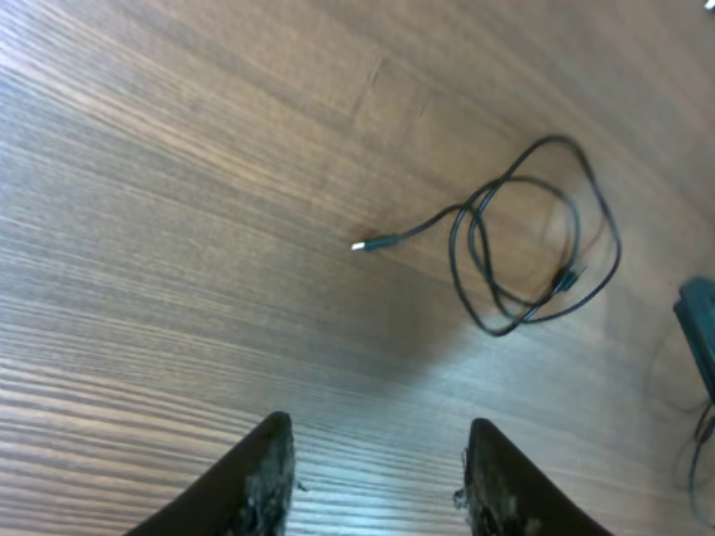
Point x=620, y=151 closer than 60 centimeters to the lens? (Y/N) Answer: Y
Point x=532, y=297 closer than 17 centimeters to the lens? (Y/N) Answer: N
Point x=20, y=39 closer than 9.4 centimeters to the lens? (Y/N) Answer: N
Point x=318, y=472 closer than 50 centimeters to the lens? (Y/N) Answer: Y
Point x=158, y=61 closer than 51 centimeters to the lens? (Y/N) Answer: Y
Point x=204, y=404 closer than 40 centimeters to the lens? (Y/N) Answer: Y
